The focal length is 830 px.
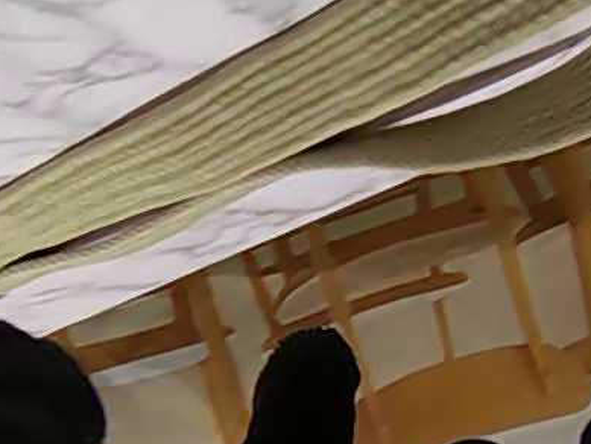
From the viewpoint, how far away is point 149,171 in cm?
28.5

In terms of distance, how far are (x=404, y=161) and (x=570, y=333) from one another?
295 millimetres

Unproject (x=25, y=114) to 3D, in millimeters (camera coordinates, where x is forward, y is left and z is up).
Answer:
(261, 77, 30)

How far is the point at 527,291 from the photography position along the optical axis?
552mm

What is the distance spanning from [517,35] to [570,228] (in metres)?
0.36

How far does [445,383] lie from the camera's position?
0.55m

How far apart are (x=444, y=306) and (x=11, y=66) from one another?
0.39 meters

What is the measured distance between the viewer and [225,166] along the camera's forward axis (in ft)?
0.92

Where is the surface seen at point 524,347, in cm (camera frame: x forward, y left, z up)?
(54.0, -15.6, -8.5)

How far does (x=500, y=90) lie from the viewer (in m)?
0.30

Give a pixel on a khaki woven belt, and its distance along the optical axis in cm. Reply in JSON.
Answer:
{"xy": [369, 72], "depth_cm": 24.2}

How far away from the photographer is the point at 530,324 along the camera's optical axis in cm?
54.4

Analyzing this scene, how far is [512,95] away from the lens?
0.29 meters

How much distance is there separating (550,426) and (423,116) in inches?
11.97

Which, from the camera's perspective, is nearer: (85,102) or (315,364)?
(315,364)

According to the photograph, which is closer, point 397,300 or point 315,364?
point 315,364

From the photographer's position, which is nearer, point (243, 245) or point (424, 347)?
point (243, 245)

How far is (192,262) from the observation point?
1.454 ft
